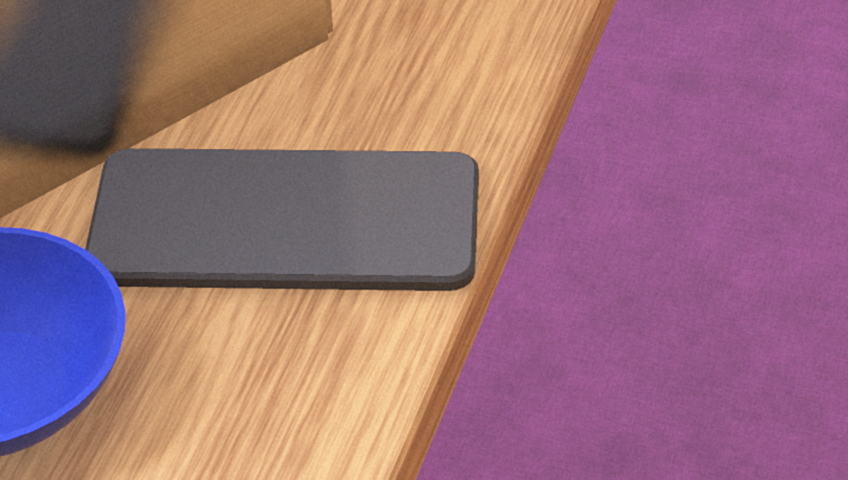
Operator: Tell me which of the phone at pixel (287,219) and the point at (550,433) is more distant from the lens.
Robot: point at (550,433)
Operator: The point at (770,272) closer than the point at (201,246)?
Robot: no
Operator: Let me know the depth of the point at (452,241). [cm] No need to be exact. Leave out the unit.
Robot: 88
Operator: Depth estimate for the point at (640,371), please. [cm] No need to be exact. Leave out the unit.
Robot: 188
